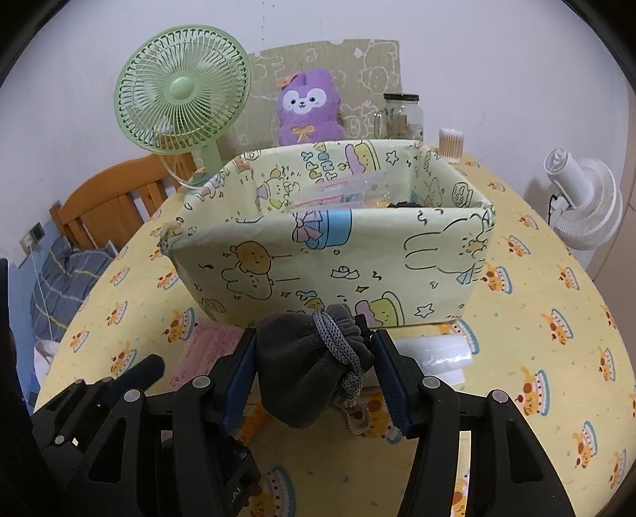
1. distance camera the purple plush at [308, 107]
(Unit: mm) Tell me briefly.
About 403 mm.
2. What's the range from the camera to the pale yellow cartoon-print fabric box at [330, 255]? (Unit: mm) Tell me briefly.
About 125 mm.
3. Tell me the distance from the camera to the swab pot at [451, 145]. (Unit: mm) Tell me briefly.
The swab pot at [451, 145] sits about 399 mm away.
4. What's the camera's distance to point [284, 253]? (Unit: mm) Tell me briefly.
Approximately 126 mm.
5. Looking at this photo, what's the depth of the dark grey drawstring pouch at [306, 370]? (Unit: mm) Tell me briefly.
96 mm from the camera.
